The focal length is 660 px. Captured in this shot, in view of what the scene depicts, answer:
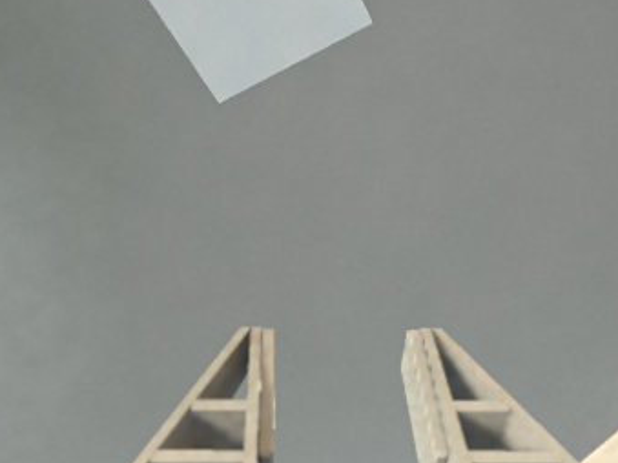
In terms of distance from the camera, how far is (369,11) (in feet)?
1.05

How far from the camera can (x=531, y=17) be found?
32.5 cm

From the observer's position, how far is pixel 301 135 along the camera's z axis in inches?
14.14

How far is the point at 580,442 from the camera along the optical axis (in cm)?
55.0

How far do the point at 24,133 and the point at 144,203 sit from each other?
0.247 feet

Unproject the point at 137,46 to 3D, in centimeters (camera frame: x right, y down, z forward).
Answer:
(-8.5, -9.2, 32.2)

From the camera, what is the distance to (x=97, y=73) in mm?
330

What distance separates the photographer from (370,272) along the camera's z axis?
1.391 ft

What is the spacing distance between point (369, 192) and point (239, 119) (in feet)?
0.29

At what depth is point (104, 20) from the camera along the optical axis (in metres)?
0.31

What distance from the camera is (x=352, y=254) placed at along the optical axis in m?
0.41

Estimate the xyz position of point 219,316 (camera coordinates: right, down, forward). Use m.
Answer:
(-0.060, 0.056, 0.441)

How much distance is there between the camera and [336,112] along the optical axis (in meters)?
0.35

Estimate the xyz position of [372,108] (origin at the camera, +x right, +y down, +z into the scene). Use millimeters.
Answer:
(34, -66, 351)
